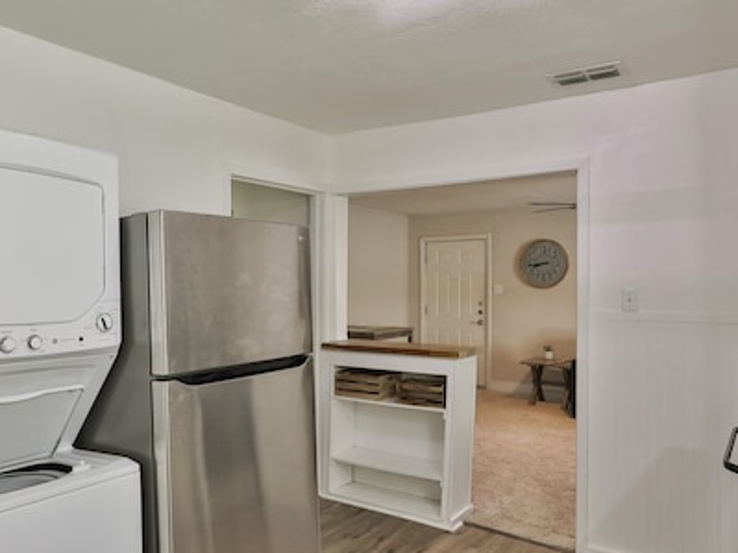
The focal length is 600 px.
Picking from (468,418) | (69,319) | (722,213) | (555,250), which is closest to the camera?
(69,319)

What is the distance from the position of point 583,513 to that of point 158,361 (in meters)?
2.20

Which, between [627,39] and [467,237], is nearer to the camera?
[627,39]

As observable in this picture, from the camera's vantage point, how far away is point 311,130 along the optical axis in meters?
3.74

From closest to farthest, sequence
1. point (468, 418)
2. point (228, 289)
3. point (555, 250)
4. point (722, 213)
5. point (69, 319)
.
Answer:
1. point (69, 319)
2. point (228, 289)
3. point (722, 213)
4. point (468, 418)
5. point (555, 250)

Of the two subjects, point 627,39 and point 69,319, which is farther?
point 627,39

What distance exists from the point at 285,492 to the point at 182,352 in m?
0.75

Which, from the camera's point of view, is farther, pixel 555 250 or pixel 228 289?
pixel 555 250

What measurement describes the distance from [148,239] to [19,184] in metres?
0.40

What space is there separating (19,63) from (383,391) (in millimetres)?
2450

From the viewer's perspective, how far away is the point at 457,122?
3.37 meters

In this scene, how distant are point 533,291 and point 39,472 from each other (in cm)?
606

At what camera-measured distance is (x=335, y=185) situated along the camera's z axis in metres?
3.89

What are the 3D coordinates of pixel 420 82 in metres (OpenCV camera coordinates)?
(0.25, -0.92, 2.81)

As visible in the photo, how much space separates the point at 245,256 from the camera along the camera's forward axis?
219 cm

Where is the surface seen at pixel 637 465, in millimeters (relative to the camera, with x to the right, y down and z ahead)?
(1270, 892, 2787)

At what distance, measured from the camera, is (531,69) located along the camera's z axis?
8.60ft

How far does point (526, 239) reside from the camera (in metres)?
7.21

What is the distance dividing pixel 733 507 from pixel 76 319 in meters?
2.72

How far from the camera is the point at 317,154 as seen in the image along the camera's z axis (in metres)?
3.82

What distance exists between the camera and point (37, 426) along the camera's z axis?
1876 mm

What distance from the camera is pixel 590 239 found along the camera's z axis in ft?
9.57

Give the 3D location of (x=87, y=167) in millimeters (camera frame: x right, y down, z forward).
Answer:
(-859, -334, 1844)
